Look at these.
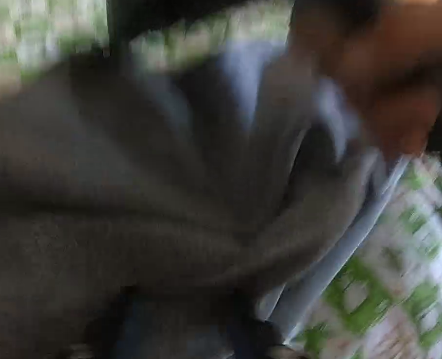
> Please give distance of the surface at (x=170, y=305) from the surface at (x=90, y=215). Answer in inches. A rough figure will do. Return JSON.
{"answer_in": 2}
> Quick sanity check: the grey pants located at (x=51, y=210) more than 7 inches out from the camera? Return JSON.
{"answer": false}
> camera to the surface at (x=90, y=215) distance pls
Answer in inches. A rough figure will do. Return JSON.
{"answer_in": 4}
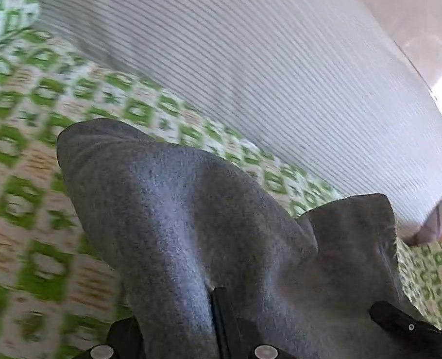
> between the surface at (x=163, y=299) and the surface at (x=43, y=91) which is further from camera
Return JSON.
{"answer": "surface at (x=43, y=91)"}
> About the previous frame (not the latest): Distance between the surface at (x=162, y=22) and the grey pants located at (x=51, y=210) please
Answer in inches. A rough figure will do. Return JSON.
{"answer_in": 3}
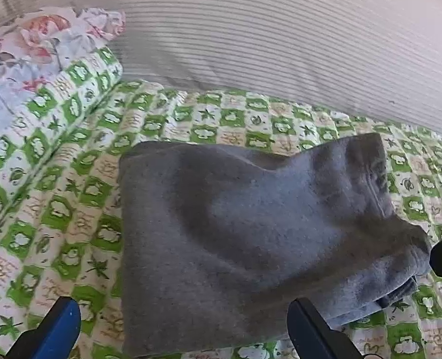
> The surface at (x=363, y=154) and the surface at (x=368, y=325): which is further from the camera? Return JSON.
{"answer": "surface at (x=363, y=154)"}
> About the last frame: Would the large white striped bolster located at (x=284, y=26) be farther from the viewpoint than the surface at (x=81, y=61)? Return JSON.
{"answer": true}
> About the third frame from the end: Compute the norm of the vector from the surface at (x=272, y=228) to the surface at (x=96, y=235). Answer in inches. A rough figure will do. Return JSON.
{"answer_in": 3}
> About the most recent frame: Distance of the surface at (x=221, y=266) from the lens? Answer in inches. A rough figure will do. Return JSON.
{"answer_in": 8}
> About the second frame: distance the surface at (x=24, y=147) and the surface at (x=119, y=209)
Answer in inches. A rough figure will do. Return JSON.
{"answer_in": 7}
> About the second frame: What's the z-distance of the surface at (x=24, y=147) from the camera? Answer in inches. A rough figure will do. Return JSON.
{"answer_in": 8}
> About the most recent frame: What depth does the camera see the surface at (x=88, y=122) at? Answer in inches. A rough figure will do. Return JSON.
{"answer_in": 16}
